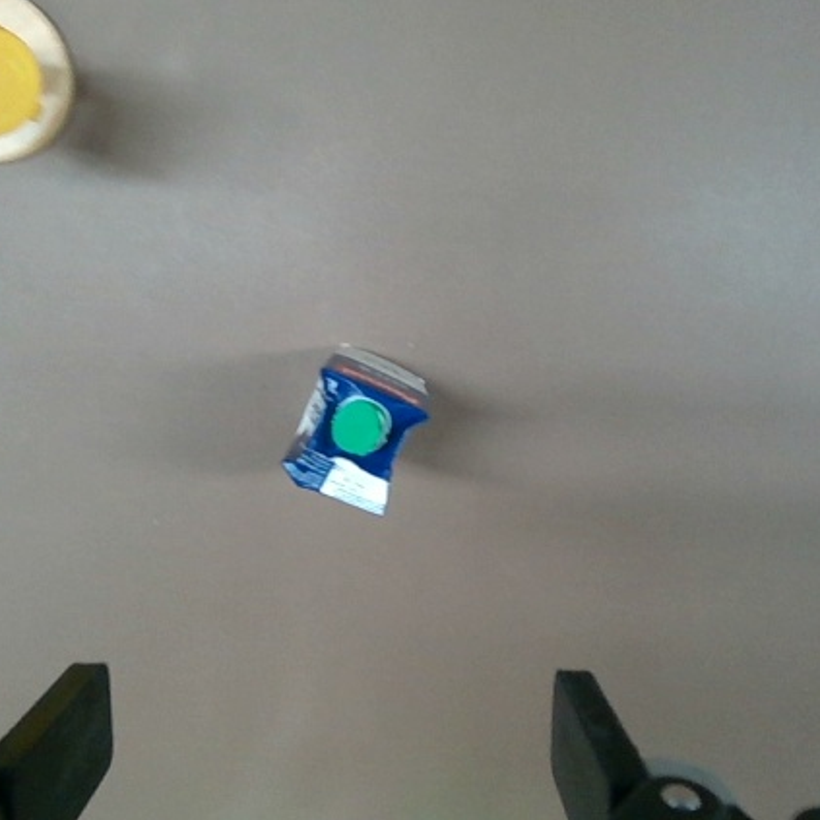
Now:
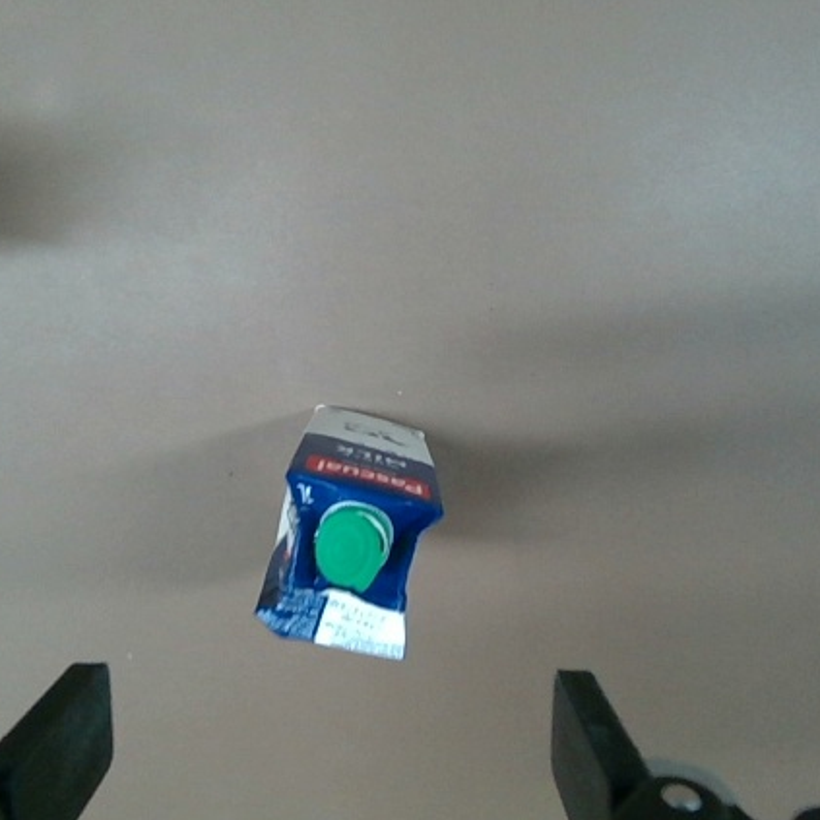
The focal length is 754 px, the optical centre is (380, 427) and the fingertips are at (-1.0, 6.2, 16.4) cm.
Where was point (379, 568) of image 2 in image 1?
[376, 448]
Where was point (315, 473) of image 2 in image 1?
[341, 373]
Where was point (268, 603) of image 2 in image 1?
[291, 458]
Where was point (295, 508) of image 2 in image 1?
[323, 396]
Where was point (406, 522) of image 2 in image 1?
[401, 419]
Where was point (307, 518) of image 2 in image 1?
[330, 404]
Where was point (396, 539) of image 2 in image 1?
[392, 430]
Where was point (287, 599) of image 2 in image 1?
[306, 457]
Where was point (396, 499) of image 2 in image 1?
[397, 402]
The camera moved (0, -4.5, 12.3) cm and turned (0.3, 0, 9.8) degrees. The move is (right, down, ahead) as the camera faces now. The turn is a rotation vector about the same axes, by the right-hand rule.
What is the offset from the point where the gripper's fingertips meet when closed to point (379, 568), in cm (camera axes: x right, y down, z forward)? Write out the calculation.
Match in image 1: (376, 448)
Lens distortion: small
Without the rotation = (376, 448) rotated by (-0.3, 0, -9.8) degrees = (380, 452)
Disparity in y = 452 - 568 = -116 px
Pixels from centre = 452 - 427 = 25 px
Depth = (focal length · move down - pixels from centre · move ahead) / disparity = (754 · (-4.5) - 25 · 12.3) / (-116) = (-3393 - 307.5) / (-116) = -3700.5 / (-116) = 31.9 cm
Right of the camera = (x - centre x) · depth / focal length = (379 - 380) · 31.9 / 754 = 0.0 cm
Down from the camera = (y - centre y) · depth / focal length = (568 - 427) · 31.9 / 754 = 6.0 cm
Offset = (right, down, depth) - fingertips = (0.0, 6.0, 31.9) - (-1.0, 6.2, 16.4) = (1.0, -0.2, 15.5) cm
Between the fingers? no
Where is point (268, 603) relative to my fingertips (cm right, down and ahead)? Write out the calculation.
Match in image 1: (291, 458)
Lens distortion: small
Without the rotation = (291, 458) rotated by (-0.3, 0, -9.8) degrees = (298, 477)
Disparity in y = 477 - 603 = -126 px
Pixels from centre = 477 - 427 = 50 px
Depth = (focal length · move down - pixels from centre · move ahead) / disparity = (754 · (-4.5) - 50 · 12.3) / (-126) = (-3393 - 615) / (-126) = -4008 / (-126) = 31.8 cm
Right of the camera = (x - centre x) · depth / focal length = (268 - 380) · 31.8 / 754 = -4.7 cm
Down from the camera = (y - centre y) · depth / focal length = (603 - 427) · 31.8 / 754 = 7.4 cm
Offset = (right, down, depth) - fingertips = (-4.7, 7.4, 31.8) - (-1.0, 6.2, 16.4) = (-3.7, 1.2, 15.4) cm
Between the fingers? no
